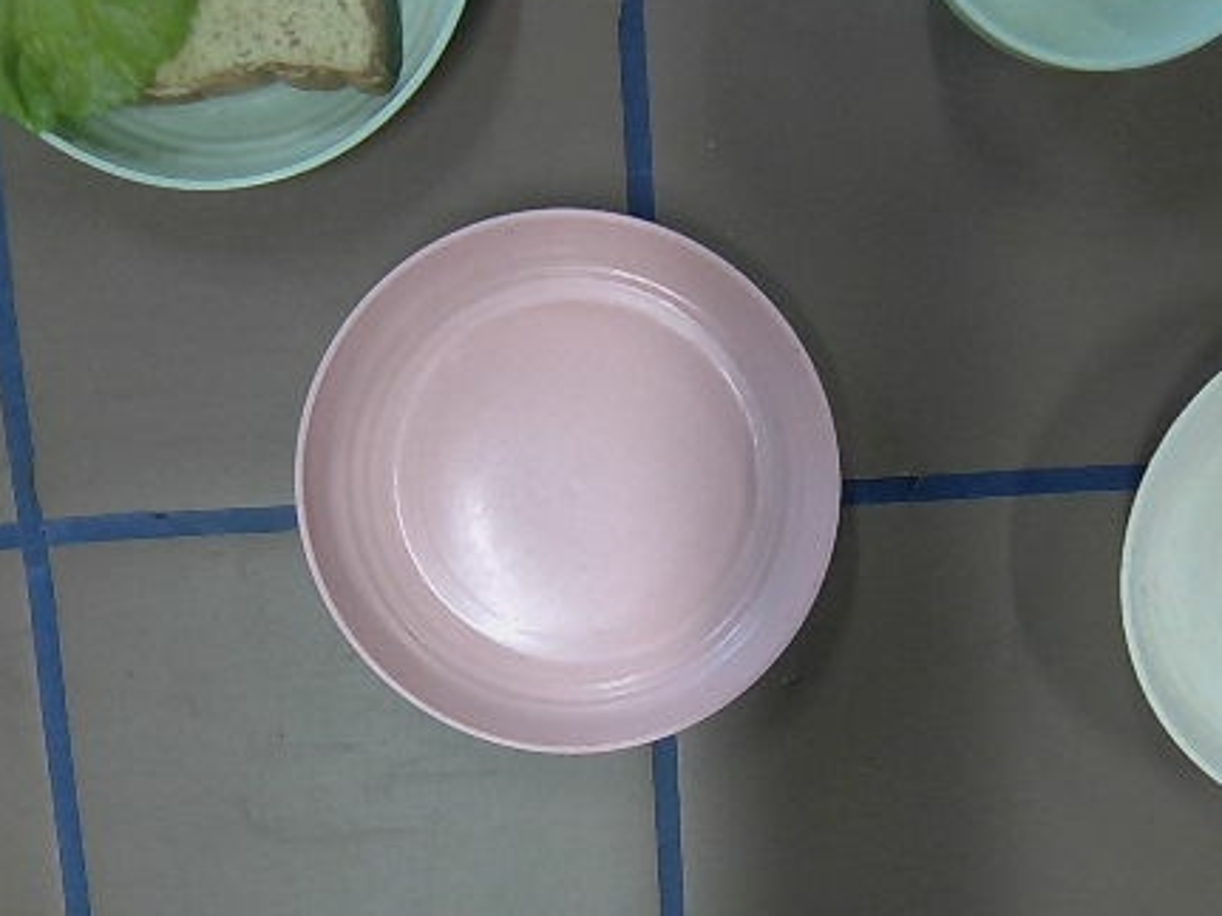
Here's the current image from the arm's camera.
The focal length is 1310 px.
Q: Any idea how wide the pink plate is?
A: 20.7 centimeters.
